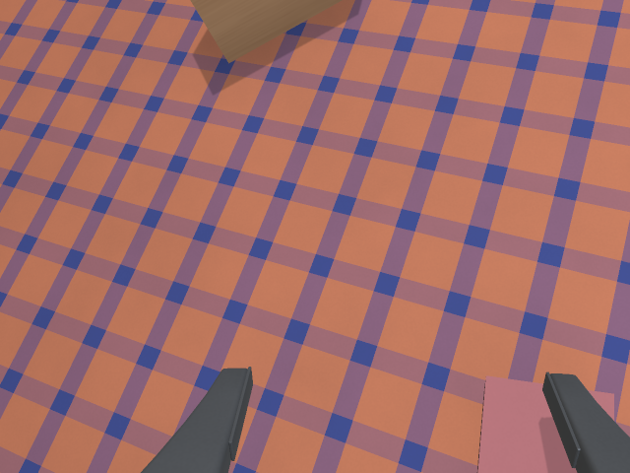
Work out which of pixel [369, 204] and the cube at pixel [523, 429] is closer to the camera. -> The cube at pixel [523, 429] is closest.
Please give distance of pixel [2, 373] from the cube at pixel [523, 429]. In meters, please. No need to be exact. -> approx 0.21 m
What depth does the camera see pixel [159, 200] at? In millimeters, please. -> The camera is 258 mm from pixel [159, 200].
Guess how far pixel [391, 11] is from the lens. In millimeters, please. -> The camera is 265 mm from pixel [391, 11].
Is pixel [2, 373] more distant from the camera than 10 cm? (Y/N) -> Y
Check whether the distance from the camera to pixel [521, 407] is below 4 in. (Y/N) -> N
